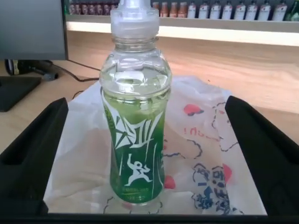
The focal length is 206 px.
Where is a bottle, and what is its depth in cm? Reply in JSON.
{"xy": [135, 109], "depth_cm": 19.2}
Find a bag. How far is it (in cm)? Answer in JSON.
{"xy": [202, 155], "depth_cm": 34.0}
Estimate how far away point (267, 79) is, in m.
0.47
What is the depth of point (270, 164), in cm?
8.3
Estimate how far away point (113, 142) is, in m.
0.23
